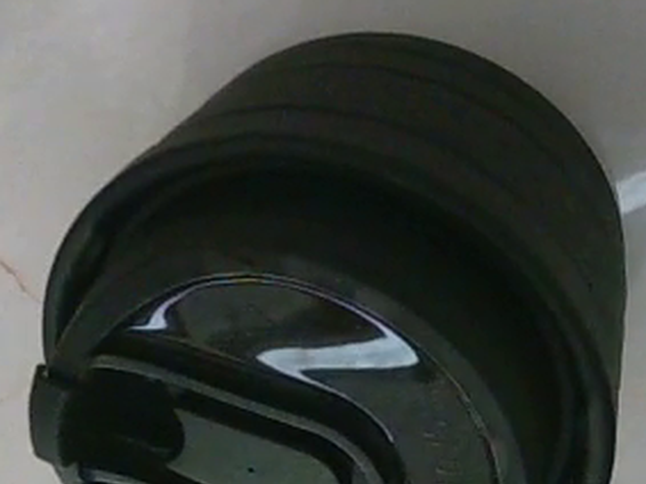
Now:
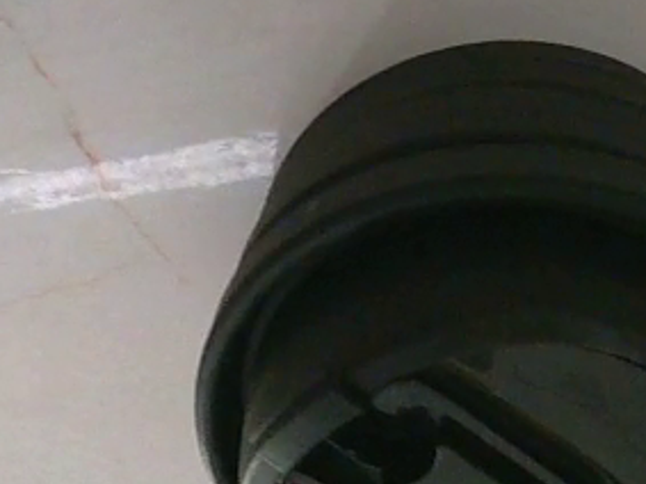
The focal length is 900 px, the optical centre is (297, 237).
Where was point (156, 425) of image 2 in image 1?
out of view
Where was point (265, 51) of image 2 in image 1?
[83, 142]
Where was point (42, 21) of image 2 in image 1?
out of view
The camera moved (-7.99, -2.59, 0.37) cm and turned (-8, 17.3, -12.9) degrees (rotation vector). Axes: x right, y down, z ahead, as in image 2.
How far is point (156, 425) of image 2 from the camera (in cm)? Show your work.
Match in image 1: out of view, so can't triangulate
Estimated depth ≈ 19.9 cm
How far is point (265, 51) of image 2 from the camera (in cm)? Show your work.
Match in image 1: (83, 142)
Lens distortion: small
With the camera's turn undone = (83, 142) rotated by (8, -17.3, 12.9) degrees = (-199, -96)
Shift in x = -199 − 265 = -464 px
Pixels from centre = -199 − 297 = -496 px
Depth = (focal length × move right − pixels from centre × move ahead) / shift = (900 × (-7.99) − (-496) × 0.37) / (-464) = (-7191 − (-183.52)) / (-464) = -7007.48 / (-464) = 15.1 cm
